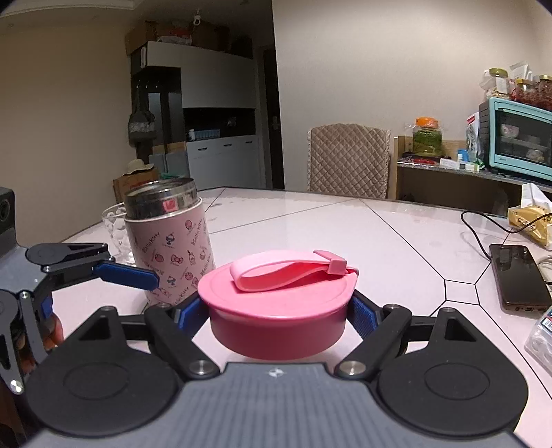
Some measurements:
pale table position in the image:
(x=311, y=221)
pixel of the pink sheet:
not in this picture
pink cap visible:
yes
